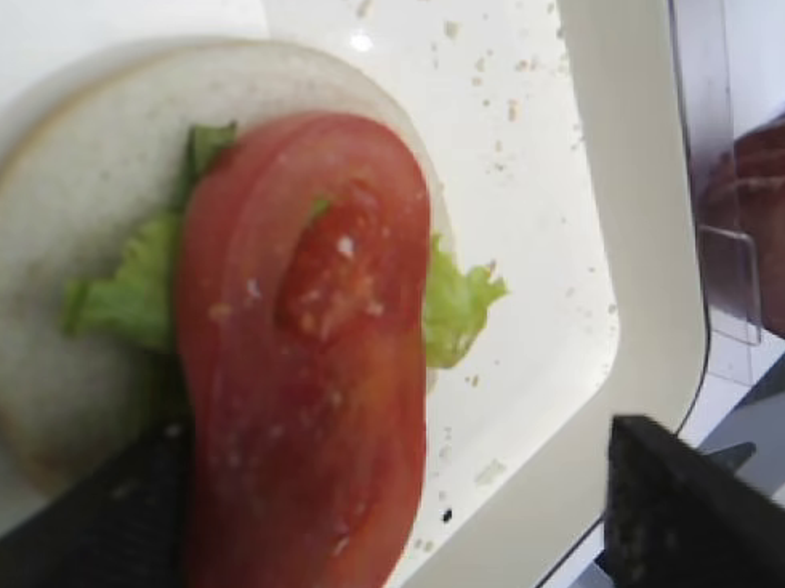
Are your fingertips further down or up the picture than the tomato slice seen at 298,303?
Down.
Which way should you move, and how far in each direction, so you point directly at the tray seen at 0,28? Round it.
6cm left and 6cm up.
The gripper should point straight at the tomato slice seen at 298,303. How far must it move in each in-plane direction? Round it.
2cm left and 3cm up.
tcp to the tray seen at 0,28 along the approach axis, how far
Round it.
About 2cm.
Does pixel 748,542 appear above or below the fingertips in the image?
Below.
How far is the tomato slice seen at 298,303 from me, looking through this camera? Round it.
About 11cm.
